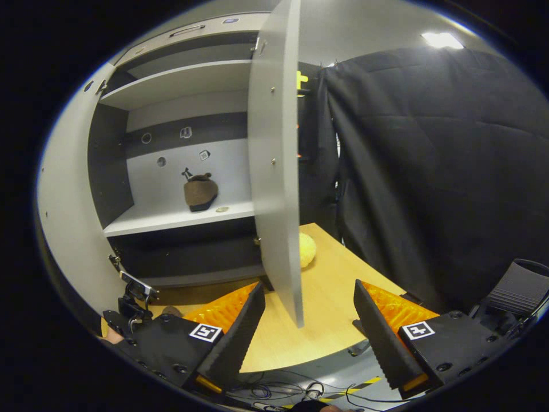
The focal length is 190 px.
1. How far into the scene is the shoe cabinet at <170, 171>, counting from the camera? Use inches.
Around 24.3 in
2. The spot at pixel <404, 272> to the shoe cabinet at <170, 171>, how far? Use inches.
Around 50.0 in
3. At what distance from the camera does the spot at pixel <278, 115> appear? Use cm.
Around 16.4 cm
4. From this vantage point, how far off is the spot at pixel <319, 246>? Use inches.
Around 32.6 in
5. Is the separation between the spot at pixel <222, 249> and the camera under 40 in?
Yes
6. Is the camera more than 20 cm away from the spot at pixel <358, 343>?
Yes
